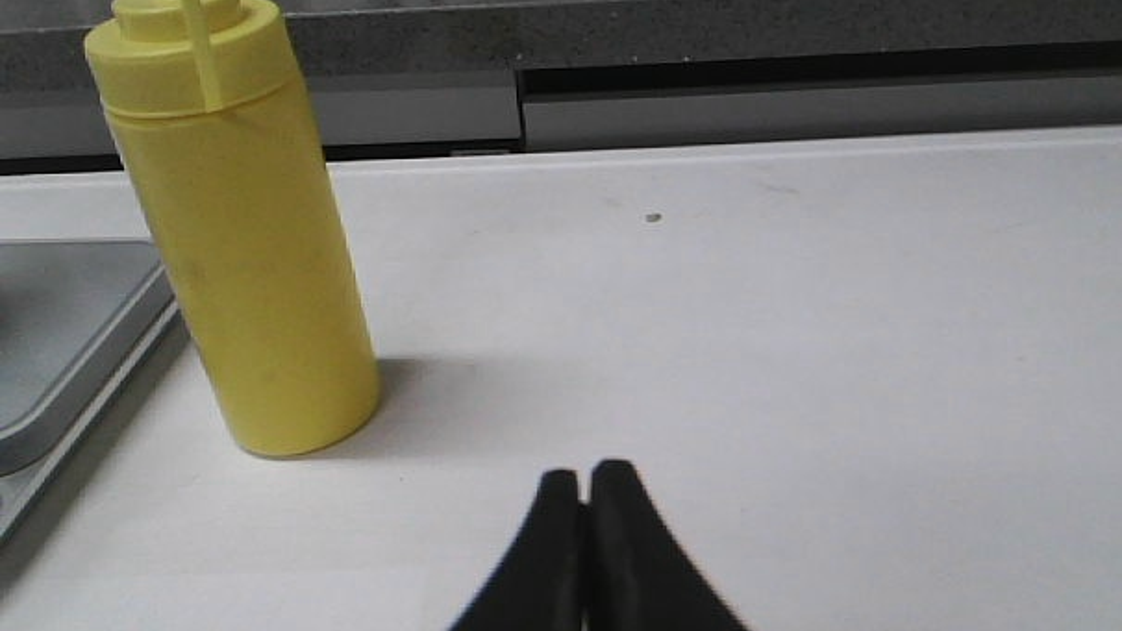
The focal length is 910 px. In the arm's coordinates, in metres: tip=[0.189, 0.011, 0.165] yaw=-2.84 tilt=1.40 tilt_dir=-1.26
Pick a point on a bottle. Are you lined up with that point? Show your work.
Bottle: at (199, 80)
Where the gripper would land if it went straight down: below the image
Error right in the image ≈ -0.118 m
Error up in the image ≈ 0.182 m
Image right, in the arm's axes = (cos(yaw), sin(yaw)) = (cos(-2.84), sin(-2.84)) = (-0.955, -0.297)
Image up, in the arm's axes = (-sin(yaw), cos(yaw)) = (0.297, -0.955)
Move = error right · image right + error up · image up = -0.118 · (-0.955, -0.297) + 0.182 · (0.297, -0.955) = (0.167, -0.139) m
New position = tip + move = (0.189, 0.011) + (0.167, -0.139) = (0.356, -0.128) m
Length of the move = √(0.167² + (-0.139)²) = 0.217 m
Lined up (within 0.02 m)? 0.217 ≥ 0.02, so no
